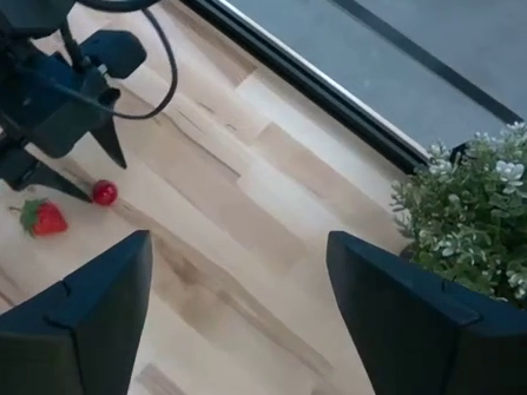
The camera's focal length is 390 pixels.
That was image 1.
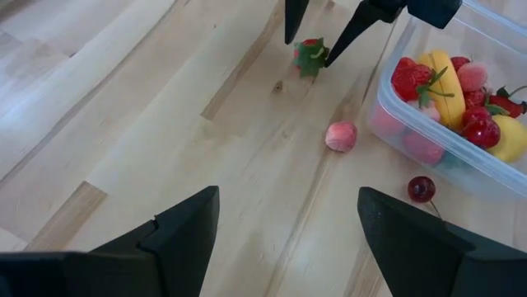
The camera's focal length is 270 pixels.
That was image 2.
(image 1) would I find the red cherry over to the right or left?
left
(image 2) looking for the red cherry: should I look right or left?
right
